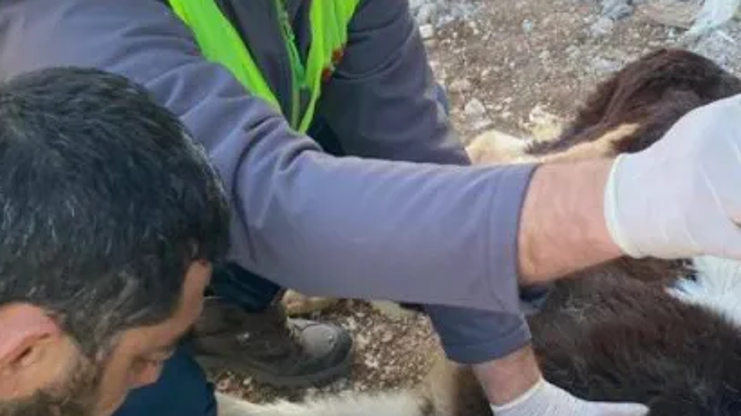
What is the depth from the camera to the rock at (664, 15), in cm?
394.7
